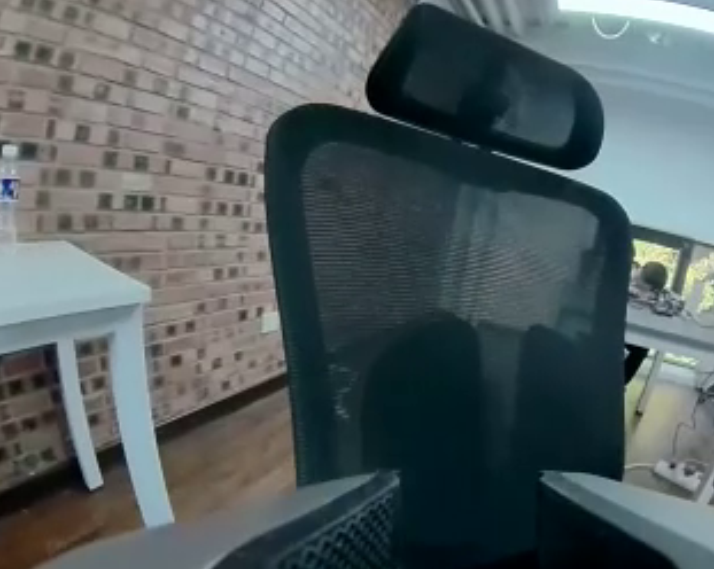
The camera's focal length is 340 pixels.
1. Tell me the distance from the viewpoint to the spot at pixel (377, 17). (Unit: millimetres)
1675 millimeters
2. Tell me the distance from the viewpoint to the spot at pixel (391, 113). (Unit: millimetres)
411 millimeters
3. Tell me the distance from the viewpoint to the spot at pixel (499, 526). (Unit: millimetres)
329 millimeters
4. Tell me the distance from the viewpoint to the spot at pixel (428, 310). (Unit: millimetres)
350 millimeters
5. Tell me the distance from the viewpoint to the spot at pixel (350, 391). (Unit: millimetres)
317 millimeters
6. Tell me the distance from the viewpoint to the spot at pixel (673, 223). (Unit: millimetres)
2224 millimeters
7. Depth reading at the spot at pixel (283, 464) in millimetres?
1222 millimeters
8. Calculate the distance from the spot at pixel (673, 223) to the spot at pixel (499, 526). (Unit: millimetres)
3336 millimeters
